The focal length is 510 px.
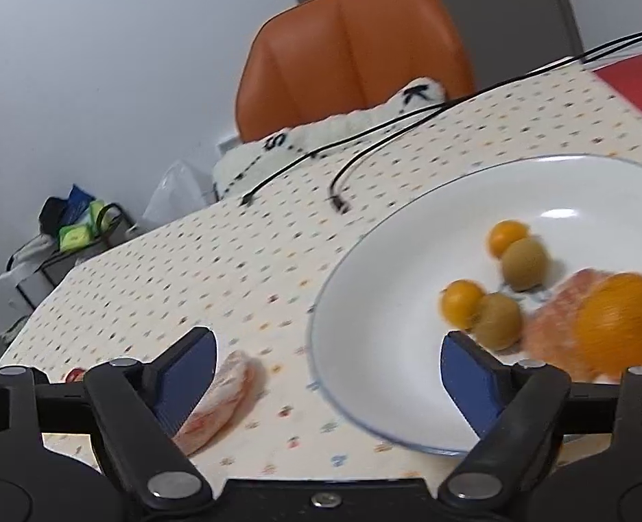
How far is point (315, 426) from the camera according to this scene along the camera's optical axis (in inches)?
10.15

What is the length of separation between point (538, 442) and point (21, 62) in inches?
86.35

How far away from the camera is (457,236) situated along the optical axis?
30.7 cm

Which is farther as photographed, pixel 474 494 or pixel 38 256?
pixel 38 256

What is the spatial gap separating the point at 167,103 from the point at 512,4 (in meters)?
1.29

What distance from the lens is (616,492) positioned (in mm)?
52

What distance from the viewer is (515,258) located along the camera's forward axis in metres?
0.25

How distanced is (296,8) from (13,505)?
3.356 feet

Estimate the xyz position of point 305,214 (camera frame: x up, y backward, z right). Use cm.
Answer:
(4.3, -47.5, -1.4)

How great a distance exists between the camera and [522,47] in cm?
156.8

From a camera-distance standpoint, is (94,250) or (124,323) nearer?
(124,323)

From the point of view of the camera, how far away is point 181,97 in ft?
5.76

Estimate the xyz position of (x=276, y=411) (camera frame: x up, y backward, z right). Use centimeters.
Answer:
(-8.5, -28.0, -2.5)

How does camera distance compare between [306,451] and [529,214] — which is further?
[529,214]

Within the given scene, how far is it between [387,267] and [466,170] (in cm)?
15.1

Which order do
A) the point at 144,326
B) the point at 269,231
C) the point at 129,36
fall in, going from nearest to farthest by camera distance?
1. the point at 144,326
2. the point at 269,231
3. the point at 129,36

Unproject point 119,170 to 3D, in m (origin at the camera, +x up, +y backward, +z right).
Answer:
(0.353, -1.927, -0.813)

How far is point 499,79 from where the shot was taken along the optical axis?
1.63m

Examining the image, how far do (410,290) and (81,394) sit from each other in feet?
0.76

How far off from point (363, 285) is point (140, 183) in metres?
1.84

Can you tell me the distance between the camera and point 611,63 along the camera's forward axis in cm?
44.6

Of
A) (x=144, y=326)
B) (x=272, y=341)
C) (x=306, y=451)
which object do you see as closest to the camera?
(x=306, y=451)

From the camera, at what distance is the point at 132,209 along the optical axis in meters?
2.02
